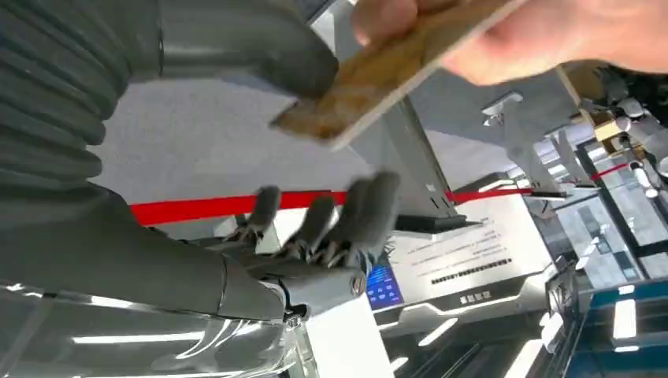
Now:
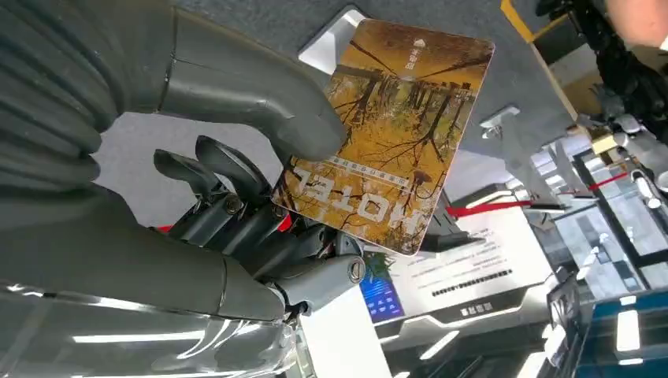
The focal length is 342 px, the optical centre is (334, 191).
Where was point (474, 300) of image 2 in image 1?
[473, 288]
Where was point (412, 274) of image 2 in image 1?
[412, 262]
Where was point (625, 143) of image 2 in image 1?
[627, 128]
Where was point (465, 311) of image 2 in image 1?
[464, 299]
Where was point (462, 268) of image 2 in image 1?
[461, 256]
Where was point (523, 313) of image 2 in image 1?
[521, 301]
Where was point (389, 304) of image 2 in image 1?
[389, 291]
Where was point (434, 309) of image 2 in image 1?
[433, 297]
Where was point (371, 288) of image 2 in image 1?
[371, 276]
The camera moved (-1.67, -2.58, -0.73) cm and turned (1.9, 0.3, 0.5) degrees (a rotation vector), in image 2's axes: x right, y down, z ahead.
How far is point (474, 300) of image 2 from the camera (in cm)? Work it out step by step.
In image 1: (473, 288)
Lens distortion: small
Corrected for the turn = (473, 288) rotated by (-1.9, -0.3, -0.5) degrees = (473, 299)
Disparity in x = 473 - 474 = -1 px, too small to triangulate
Depth by eye ~ 714.2 cm
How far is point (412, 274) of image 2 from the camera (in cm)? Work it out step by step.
In image 1: (412, 262)
Lens distortion: small
Corrected for the turn = (412, 262) rotated by (-1.9, -0.3, -0.5) degrees = (411, 273)
Disparity in x = 411 - 412 = -1 px, too small to triangulate
Depth by eye ~ 798.8 cm
